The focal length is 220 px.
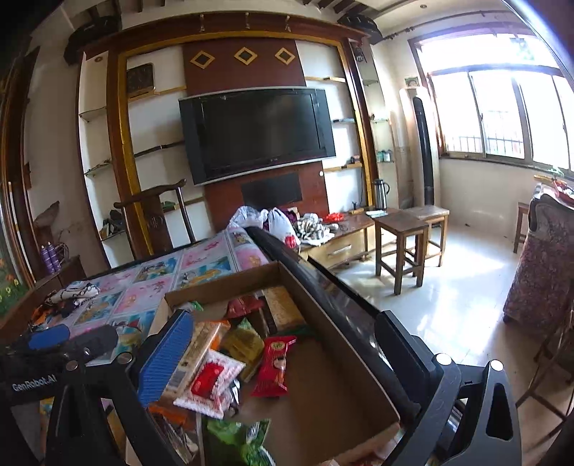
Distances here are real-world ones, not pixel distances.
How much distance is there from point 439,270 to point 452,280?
6.90 inches

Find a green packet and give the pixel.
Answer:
[240,439]

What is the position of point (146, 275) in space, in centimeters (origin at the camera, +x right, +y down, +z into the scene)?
(-37.3, 7.7, 51.6)

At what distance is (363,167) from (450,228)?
136.3 centimetres

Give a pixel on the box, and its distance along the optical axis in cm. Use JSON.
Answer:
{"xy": [222, 284], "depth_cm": 34.3}

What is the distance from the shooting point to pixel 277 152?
5.416 feet

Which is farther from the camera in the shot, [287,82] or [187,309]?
[287,82]

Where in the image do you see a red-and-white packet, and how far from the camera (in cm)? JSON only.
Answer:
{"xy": [211, 385], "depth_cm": 14.3}

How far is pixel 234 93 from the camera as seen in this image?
1.339m

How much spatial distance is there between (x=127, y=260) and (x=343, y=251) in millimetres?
1759

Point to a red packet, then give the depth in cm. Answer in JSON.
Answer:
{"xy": [274, 360], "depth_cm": 18.7}

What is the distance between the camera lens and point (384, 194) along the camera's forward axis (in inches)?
80.48

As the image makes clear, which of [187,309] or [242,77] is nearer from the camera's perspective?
[187,309]

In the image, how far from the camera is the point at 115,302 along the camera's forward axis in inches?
15.65

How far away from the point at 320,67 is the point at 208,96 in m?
1.246

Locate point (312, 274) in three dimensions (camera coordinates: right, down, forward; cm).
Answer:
(5.2, 4.8, 38.6)

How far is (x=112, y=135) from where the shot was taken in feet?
3.579

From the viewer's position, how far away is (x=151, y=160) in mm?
1362

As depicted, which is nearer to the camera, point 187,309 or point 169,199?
point 187,309

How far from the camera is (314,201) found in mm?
2015

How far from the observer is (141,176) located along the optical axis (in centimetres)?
136.0
